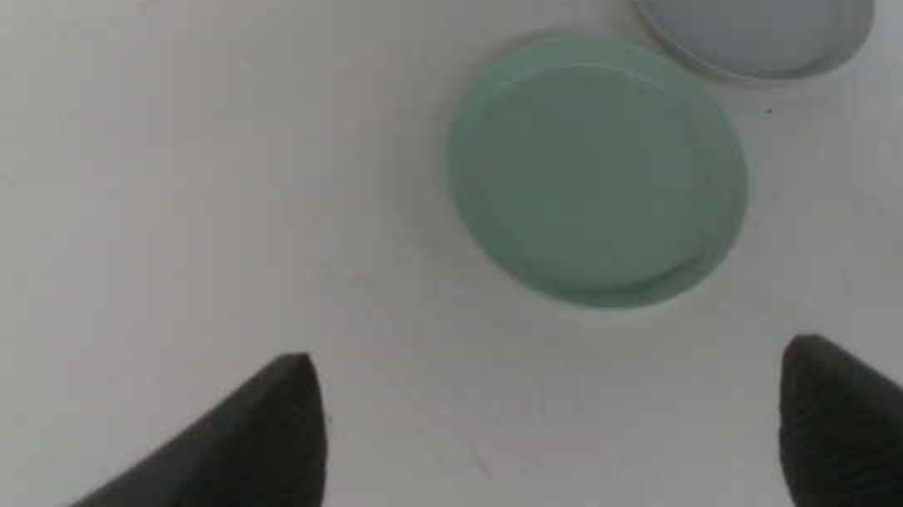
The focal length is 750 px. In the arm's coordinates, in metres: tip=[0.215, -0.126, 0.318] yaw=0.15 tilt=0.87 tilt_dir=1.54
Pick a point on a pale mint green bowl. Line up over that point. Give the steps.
Pale mint green bowl: pixel (596, 168)
Spot straight below the gripper: below the image
Offset right in the image ≈ 0.091 m
Offset up in the image ≈ 0.211 m
Image right, in the arm's axes = (cos(yaw), sin(yaw)) = (cos(0.15), sin(0.15)) = (0.989, 0.149)
Image up, in the arm's axes = (-sin(yaw), cos(yaw)) = (-0.149, 0.989)
Move = offset right × image right + offset up × image up = 0.091 × (0.989, 0.149) + 0.211 × (-0.149, 0.989) = (0.059, 0.222) m
Goal = tip + move = (0.215, -0.126) + (0.059, 0.222) = (0.274, 0.096) m
Distance to move = √(0.059² + 0.222²) = 0.230 m
Lined up already (within 0.02 m)? 0.230 ≥ 0.02, so no
